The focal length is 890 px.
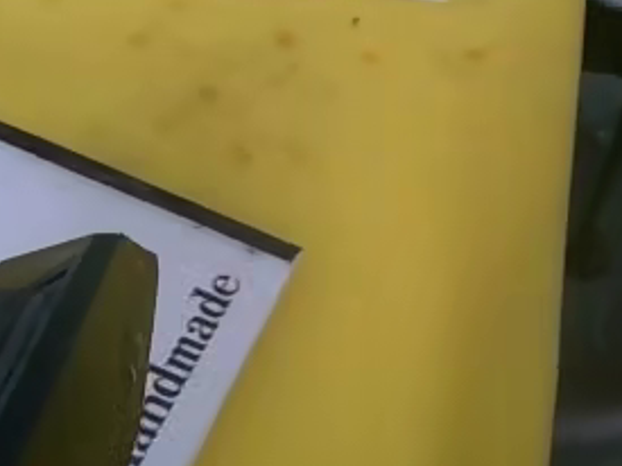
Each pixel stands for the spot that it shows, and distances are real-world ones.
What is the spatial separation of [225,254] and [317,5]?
0.277ft

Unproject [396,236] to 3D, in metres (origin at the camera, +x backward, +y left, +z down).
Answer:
(-0.193, -0.019, 0.000)

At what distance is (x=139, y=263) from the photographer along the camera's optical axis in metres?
0.10

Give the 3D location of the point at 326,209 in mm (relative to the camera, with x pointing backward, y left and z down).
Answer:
(-194, -3, -6)

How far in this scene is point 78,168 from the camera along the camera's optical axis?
189 mm

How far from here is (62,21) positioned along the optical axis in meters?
0.21

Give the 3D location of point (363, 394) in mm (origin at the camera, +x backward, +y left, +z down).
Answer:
(-171, -10, 30)

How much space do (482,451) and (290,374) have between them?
3.9 cm

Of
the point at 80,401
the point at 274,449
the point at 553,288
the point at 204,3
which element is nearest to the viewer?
the point at 80,401

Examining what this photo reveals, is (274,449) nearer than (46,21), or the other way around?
(274,449)

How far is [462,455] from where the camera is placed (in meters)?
0.17

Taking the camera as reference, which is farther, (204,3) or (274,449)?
(204,3)

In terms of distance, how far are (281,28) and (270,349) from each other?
0.300ft

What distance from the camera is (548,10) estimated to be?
0.25 metres

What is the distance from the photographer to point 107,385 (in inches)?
3.31

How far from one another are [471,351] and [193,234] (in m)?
0.06

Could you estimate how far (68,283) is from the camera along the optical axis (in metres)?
0.08

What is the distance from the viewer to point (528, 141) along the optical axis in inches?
8.52

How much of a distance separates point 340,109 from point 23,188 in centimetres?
7.4

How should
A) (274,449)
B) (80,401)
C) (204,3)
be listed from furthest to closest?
(204,3)
(274,449)
(80,401)

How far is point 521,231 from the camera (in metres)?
0.20

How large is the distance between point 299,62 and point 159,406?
97 mm
